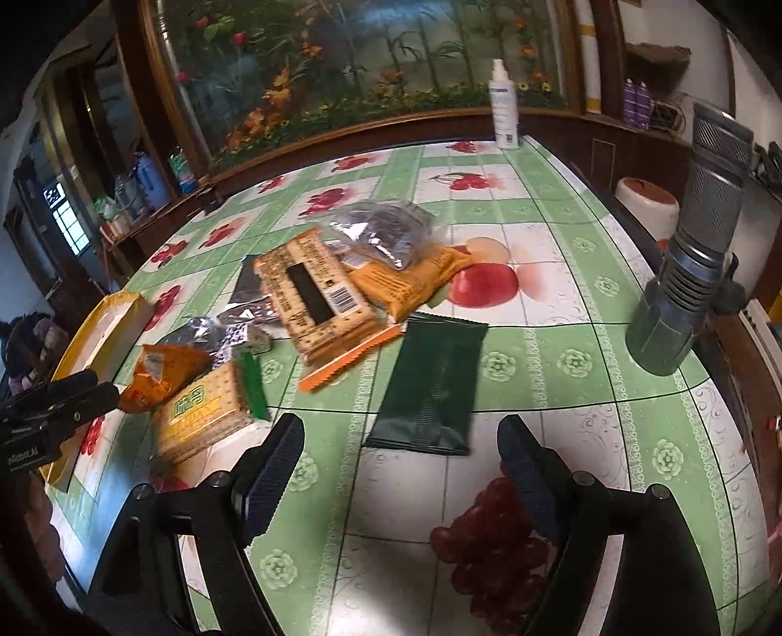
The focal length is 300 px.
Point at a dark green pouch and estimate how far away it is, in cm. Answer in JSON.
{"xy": [424, 414], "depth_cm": 15.4}
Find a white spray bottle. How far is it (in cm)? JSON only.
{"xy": [501, 87], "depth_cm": 34.6}
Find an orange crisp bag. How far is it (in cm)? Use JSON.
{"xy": [164, 370], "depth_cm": 16.3}
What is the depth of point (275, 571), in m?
0.109
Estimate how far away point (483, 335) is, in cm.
18.2
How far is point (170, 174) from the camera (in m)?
1.115
